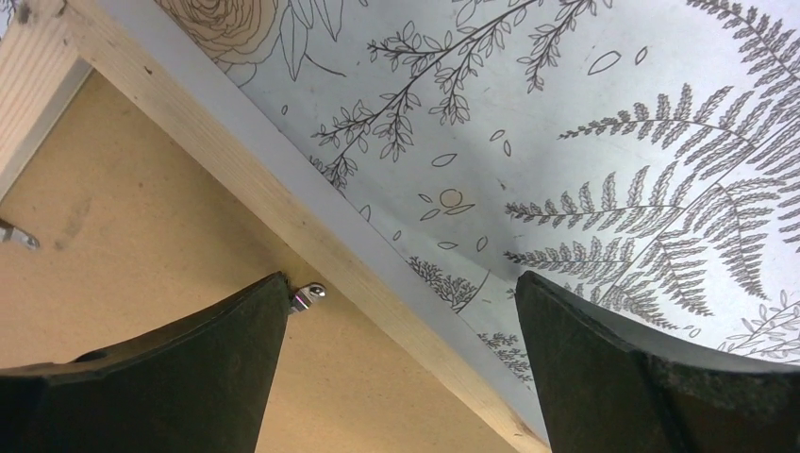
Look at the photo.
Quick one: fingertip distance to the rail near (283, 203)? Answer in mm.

54

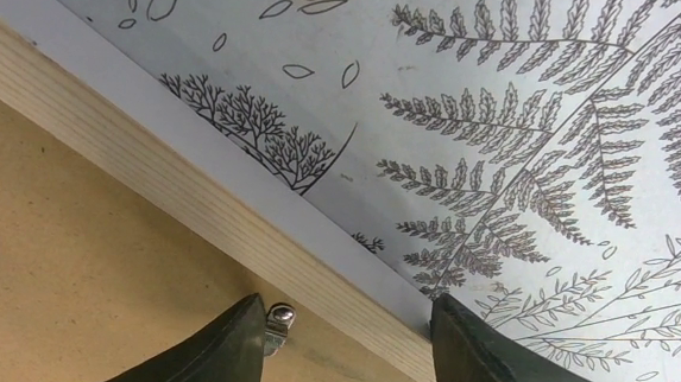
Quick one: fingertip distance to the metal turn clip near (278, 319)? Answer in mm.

21

